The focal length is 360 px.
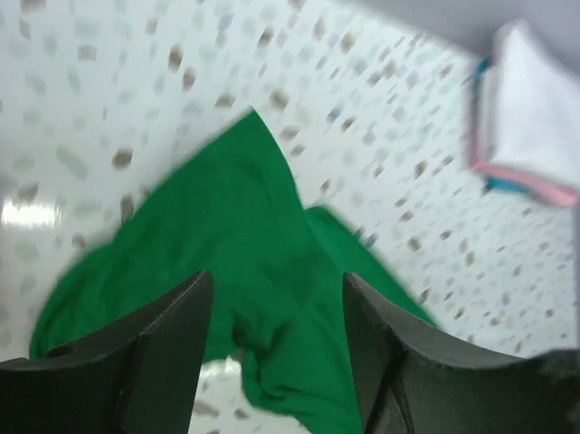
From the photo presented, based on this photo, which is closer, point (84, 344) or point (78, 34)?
point (84, 344)

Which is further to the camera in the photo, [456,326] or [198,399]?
[456,326]

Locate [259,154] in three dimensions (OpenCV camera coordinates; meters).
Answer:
(-0.030, -0.061, 0.348)

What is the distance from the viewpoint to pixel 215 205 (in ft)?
1.079

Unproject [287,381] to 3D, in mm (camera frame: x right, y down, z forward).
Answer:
(-2, 165, 351)

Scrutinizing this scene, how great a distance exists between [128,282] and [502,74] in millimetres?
544

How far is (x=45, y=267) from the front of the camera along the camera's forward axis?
0.286m

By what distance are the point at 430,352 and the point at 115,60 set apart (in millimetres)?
355

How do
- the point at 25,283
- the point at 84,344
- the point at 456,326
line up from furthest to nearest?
the point at 456,326, the point at 25,283, the point at 84,344

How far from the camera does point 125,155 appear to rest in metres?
0.318

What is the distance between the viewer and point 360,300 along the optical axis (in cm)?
11.0

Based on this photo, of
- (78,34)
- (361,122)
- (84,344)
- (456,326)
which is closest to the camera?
(84,344)

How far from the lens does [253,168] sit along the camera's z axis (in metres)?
0.345

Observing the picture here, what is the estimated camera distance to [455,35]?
1.737 feet

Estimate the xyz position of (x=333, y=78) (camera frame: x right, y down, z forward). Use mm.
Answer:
(52, -167, 425)

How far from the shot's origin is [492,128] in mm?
492

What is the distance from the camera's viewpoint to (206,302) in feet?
0.448

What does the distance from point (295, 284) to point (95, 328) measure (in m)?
0.181

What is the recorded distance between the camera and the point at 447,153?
0.506m

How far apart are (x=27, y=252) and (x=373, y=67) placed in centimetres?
42.3

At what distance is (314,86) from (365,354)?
365mm

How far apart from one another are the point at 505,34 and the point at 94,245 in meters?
0.591

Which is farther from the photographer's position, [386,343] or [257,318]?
[257,318]
